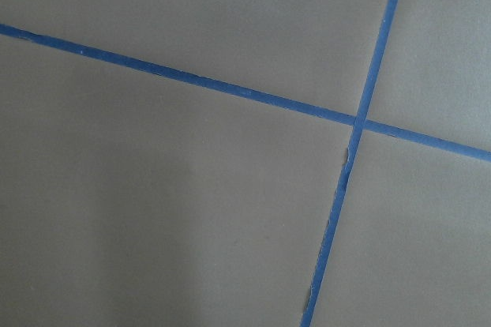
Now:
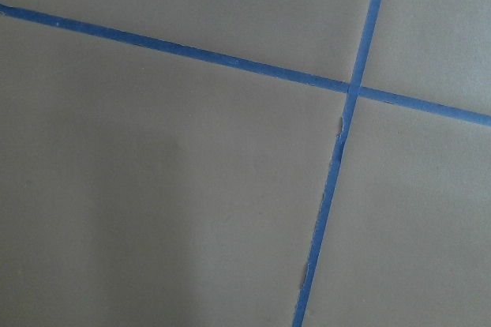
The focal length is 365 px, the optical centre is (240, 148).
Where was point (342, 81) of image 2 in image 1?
[348, 114]
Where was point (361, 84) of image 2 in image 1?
[367, 118]
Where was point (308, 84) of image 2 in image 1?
[316, 116]
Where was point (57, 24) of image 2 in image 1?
[81, 52]
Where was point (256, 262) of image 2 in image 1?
[261, 285]
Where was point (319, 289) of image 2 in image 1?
[321, 313]
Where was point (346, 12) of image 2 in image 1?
[354, 49]
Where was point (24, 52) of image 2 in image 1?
[48, 77]
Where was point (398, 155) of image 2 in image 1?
[400, 186]
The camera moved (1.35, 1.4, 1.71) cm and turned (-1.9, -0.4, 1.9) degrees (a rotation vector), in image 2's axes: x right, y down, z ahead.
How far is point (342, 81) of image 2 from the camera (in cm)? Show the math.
Match in image 1: (348, 114)
Lens distortion: small
With the camera's turn undone = (348, 114) rotated by (1.9, 0.4, -1.9) degrees = (350, 98)
Shift in y = 98 - 81 = 17 px
Pixels from centre = 98 - 148 = -50 px
Depth = (focal length * move down - pixels from centre * move ahead) / shift = (365 * 1.4 - (-50) * 1.71) / 17 = (511 - (-85.5)) / 17 = 596.5 / 17 = 35.1 cm
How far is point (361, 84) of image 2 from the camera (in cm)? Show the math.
Match in image 1: (367, 118)
Lens distortion: small
With the camera's turn undone = (367, 118) rotated by (1.9, 0.4, -1.9) degrees = (369, 101)
Shift in y = 101 - 84 = 17 px
Pixels from centre = 101 - 148 = -47 px
Depth = (focal length * move down - pixels from centre * move ahead) / shift = (365 * 1.4 - (-47) * 1.71) / 17 = (511 - (-80.37)) / 17 = 591.37 / 17 = 34.8 cm
